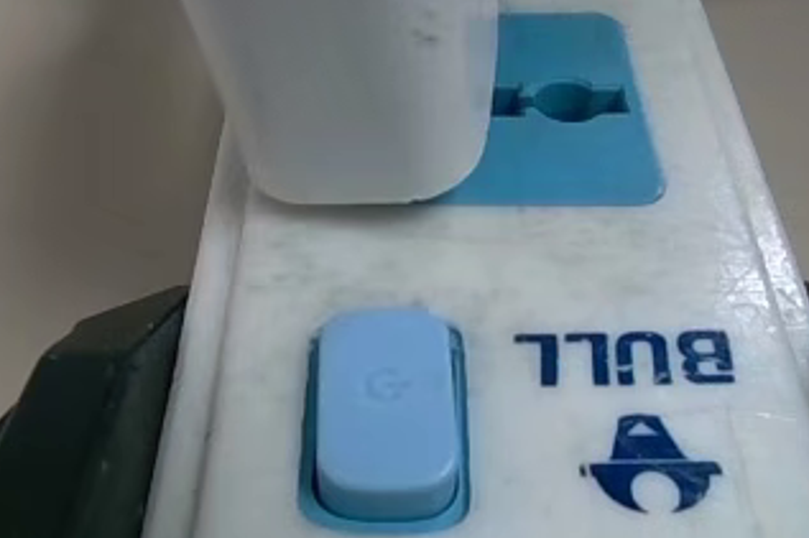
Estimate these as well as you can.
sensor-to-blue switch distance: 8 centimetres.
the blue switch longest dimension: 2 centimetres.
